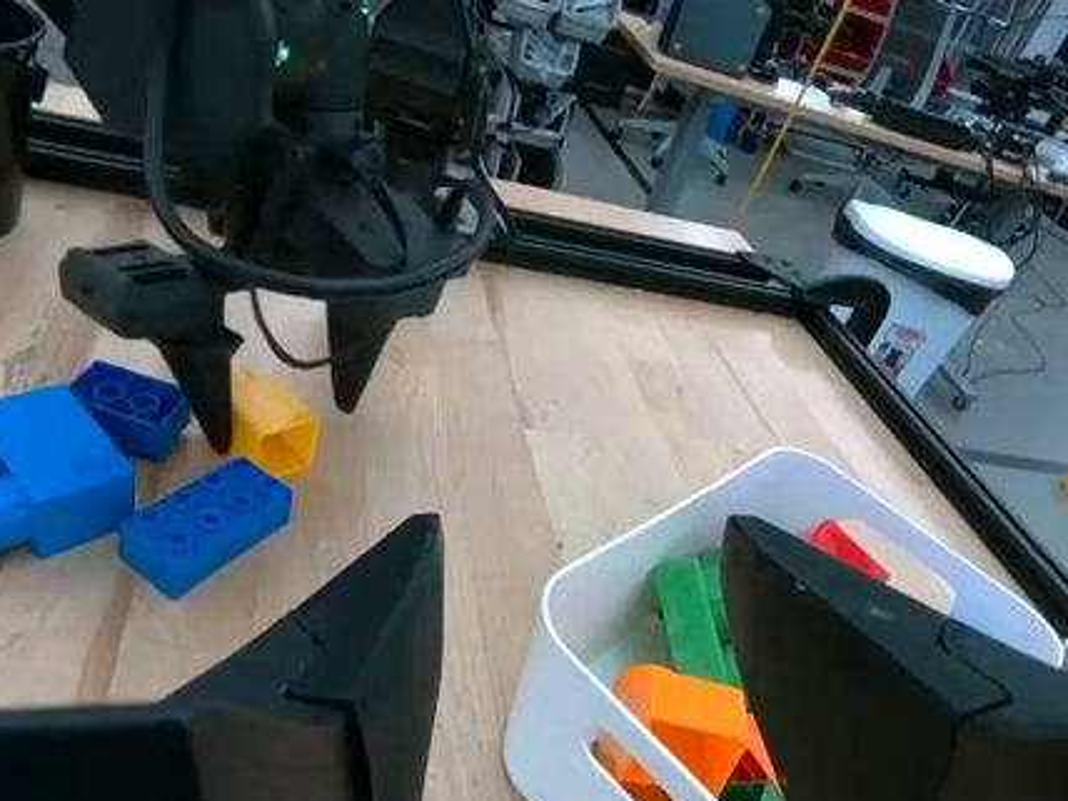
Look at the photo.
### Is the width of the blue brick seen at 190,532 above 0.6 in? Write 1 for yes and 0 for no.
1

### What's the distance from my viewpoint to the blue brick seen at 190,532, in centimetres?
31.8 cm

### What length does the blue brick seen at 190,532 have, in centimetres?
6.3 cm

